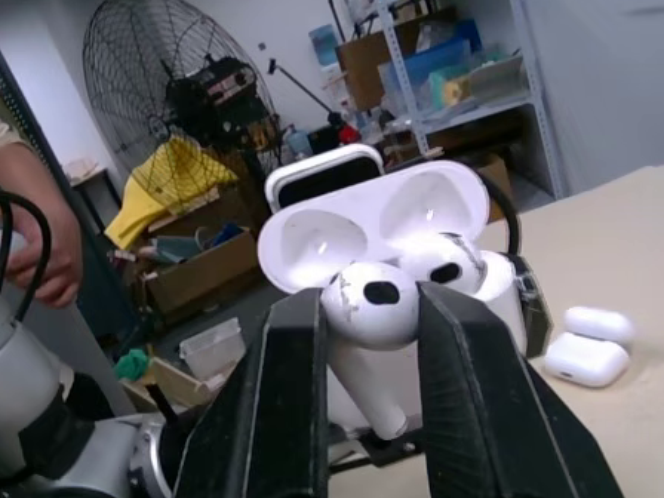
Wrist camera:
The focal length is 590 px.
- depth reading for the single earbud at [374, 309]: 9 centimeters
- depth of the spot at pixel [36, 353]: 31 centimeters
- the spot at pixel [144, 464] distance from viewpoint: 31 centimeters
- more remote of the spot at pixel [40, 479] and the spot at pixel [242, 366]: the spot at pixel [40, 479]
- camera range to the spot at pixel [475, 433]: 6 centimeters
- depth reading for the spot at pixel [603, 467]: 6 centimeters
